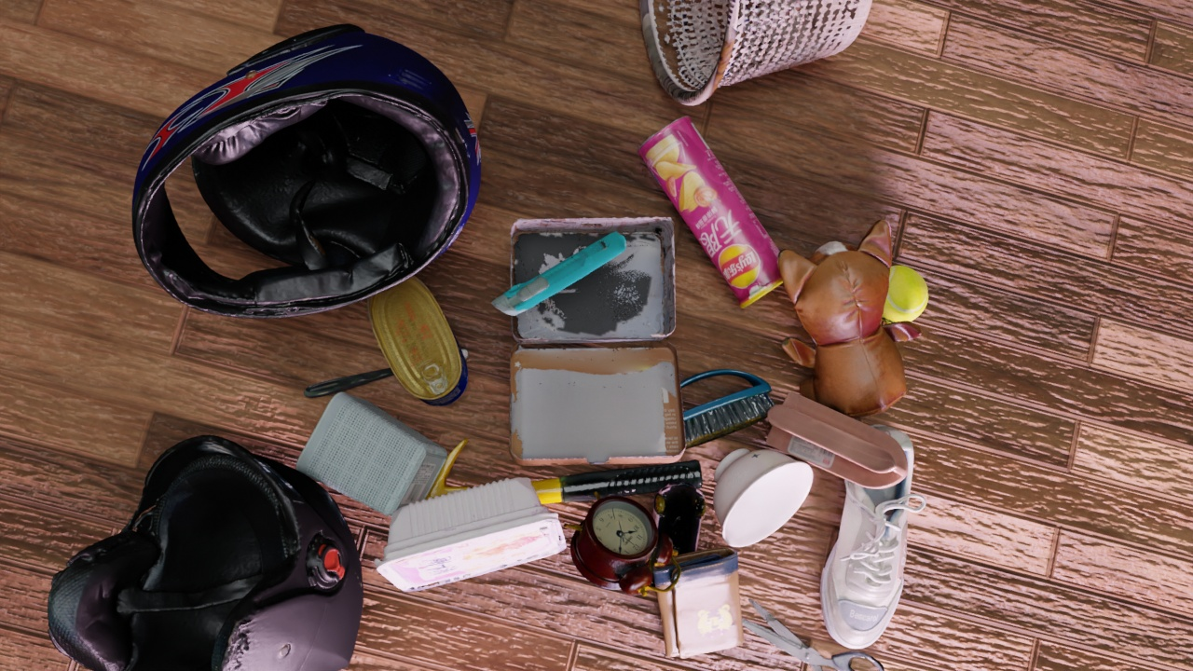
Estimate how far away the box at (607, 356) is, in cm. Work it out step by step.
Opposite edges: (597, 219), (597, 464)
Actual size across the view ≈ 25.9 cm
Size in pixels = 464 − 219 = 245 px
Focal length ≈ 860 px
Distance = focal length × actual size / size in pixels = 860 × 25.9 / 245 = 90.9 cm
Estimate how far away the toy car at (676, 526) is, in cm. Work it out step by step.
Opposite edges: (677, 483), (675, 580)
Actual size across the view ≈ 10.4 cm
Size in pixels = √((677 − 675)² + (580 − 483)²) = 97 px
Distance = focal length × actual size / size in pixels = 860 × 10.4 / 97 = 92.2 cm
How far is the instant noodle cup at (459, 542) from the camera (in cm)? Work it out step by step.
Opposite edges: (375, 564), (558, 515)
Actual size across the view ≈ 18.5 cm
Size in pixels = √((558 − 375)² + (564 − 515)²) = 189 px
Distance = focal length × actual size / size in pixels = 860 × 18.5 / 189 = 84.2 cm
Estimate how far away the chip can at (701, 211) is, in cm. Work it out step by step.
Opposite edges: (661, 128), (771, 291)
Actual size across the view ≈ 21.6 cm
Size in pixels = √((771 − 661)² + (291 − 128)²) = 197 px
Distance = focal length × actual size / size in pixels = 860 × 21.6 / 197 = 94.3 cm
